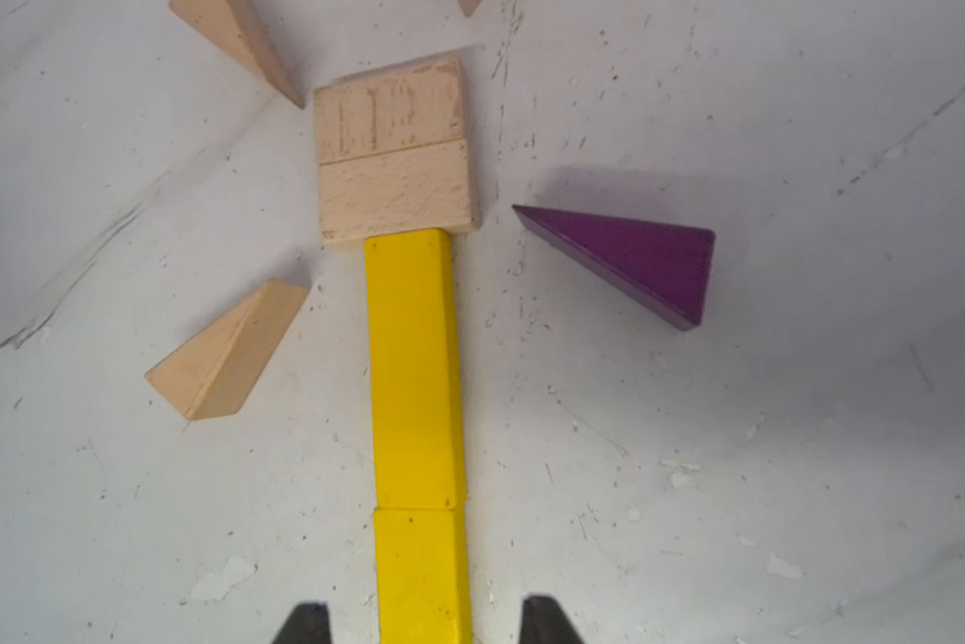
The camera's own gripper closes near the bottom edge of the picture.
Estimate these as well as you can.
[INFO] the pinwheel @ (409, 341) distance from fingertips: 12 cm
